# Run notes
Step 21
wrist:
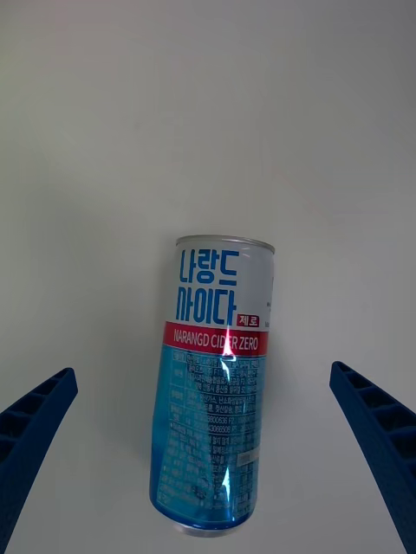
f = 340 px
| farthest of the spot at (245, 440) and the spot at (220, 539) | The spot at (220, 539) |
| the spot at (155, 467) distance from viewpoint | 158 mm |
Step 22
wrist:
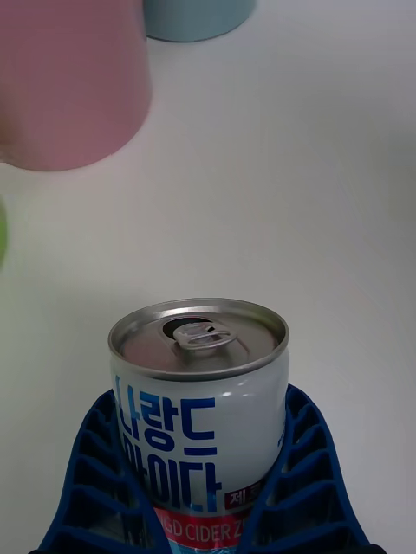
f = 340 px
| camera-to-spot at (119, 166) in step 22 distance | 263 mm |
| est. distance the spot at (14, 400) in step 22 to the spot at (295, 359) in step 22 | 176 mm |
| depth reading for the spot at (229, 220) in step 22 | 249 mm |
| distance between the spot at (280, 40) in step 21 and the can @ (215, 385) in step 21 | 216 mm |
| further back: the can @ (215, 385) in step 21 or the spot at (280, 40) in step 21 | The spot at (280, 40) in step 21 |
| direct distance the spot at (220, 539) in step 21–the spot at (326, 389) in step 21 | 100 mm |
